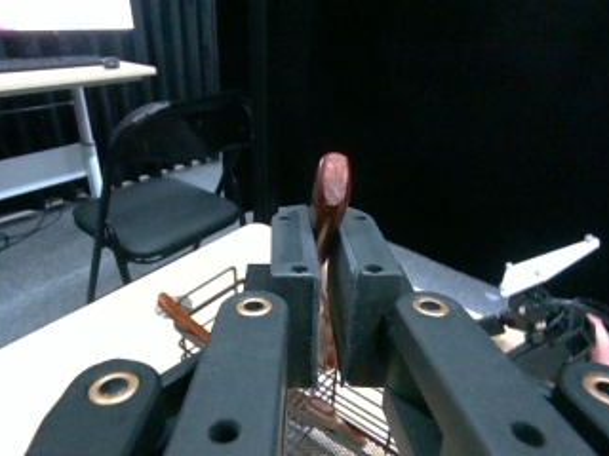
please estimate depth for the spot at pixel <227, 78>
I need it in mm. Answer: 1430 millimetres
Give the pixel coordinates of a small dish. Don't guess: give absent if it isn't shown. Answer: absent
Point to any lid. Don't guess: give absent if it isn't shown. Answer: absent
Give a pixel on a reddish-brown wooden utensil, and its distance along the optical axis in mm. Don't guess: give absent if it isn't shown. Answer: <330, 194>, 94 millimetres
